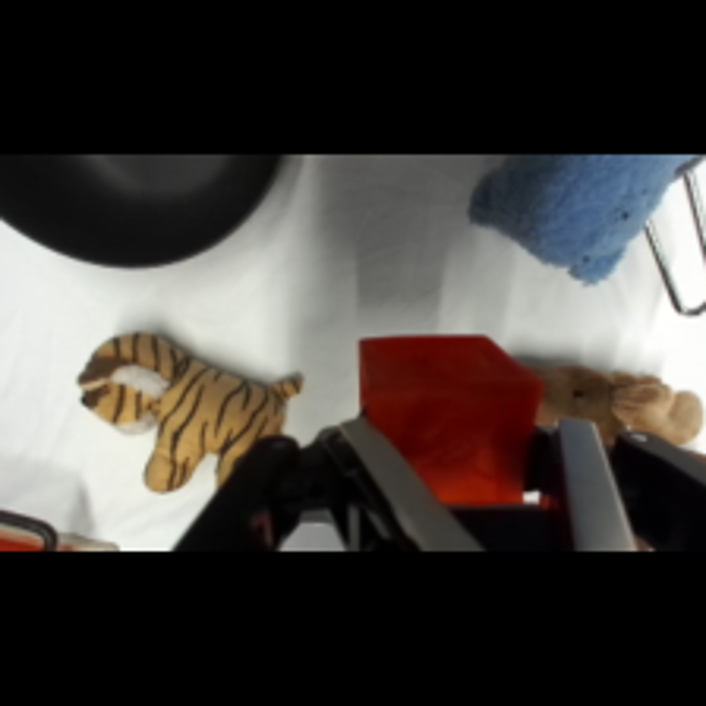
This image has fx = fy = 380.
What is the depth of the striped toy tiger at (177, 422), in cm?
23.5
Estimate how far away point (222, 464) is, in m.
0.24
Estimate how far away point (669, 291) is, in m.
0.24
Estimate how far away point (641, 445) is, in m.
0.10
